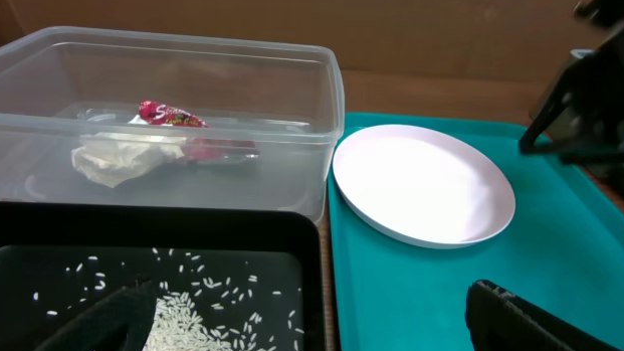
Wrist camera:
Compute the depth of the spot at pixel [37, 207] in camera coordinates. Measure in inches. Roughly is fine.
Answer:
Roughly 9 inches.
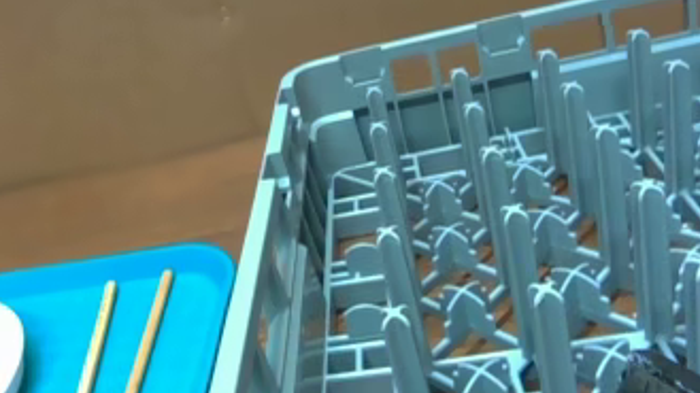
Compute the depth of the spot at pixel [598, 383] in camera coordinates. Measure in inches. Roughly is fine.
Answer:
Roughly 11 inches.
